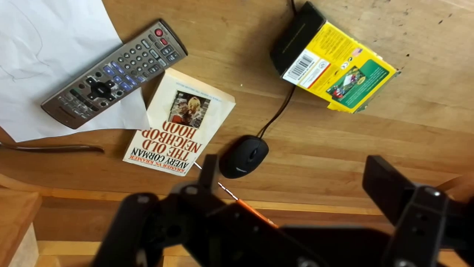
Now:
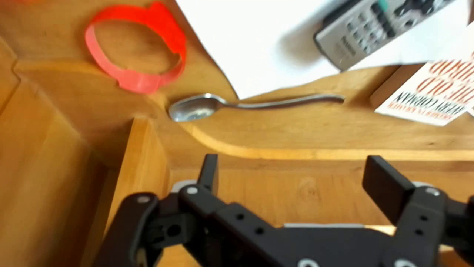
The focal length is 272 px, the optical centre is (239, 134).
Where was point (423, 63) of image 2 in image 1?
[135, 129]
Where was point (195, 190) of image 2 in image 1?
on the gripper
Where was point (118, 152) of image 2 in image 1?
out of view
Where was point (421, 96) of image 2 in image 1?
[150, 153]
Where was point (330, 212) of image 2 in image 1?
hidden
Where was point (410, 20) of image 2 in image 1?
[103, 102]
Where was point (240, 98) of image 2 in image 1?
[16, 141]
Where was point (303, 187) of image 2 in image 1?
[93, 224]
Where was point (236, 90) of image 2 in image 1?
[9, 135]
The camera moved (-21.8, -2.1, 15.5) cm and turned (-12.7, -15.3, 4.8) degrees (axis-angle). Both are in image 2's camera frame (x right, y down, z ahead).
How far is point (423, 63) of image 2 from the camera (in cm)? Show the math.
In image 1: (135, 129)
Lens distortion: small
Without the rotation = (135, 129) rotated by (12.7, 15.3, -4.8) degrees = (208, 75)
Disparity in x = 208 − 423 = -215 px
Pixels from centre = 208 − 239 = -31 px
Depth = (focal length × move right − pixels from centre × move ahead) ÷ disparity = (272 × (-21.8) − (-31) × 15.5) ÷ (-215) = (-5929.6 − (-480.5)) ÷ (-215) = -5449.1 ÷ (-215) = 25.3 cm
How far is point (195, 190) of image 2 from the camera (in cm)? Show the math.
In image 1: it moves with the camera, so can't triangulate
Estimated depth ≈ 11.5 cm
